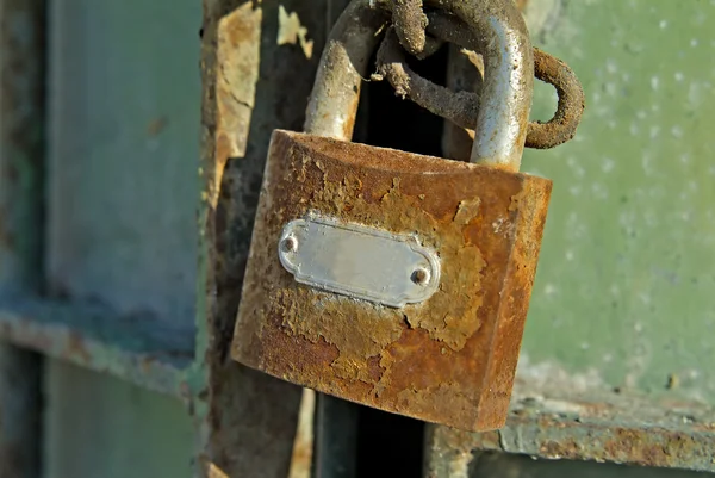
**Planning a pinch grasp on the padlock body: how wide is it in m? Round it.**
0.06 m

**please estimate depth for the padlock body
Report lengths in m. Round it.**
0.26 m

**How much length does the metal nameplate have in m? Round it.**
0.04 m

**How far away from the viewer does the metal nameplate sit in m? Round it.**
0.27 m

